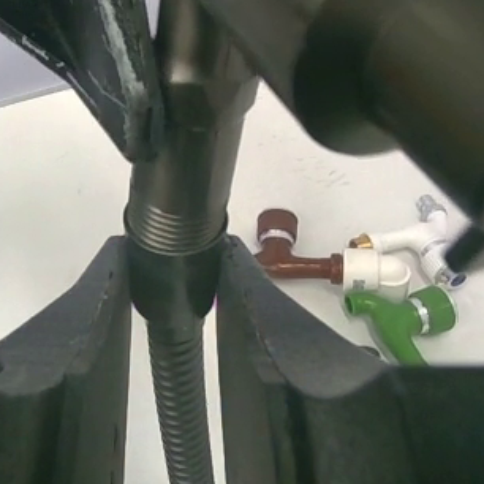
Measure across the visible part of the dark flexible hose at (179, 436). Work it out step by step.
Actual size: about 1.1 cm
Edges: (163, 438), (207, 434)
Size in pixels = sqrt((207 - 163)^2 + (438 - 434)^2) = 44 px
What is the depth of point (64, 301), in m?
0.104
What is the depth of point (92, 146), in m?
0.690
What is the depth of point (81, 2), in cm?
11.2
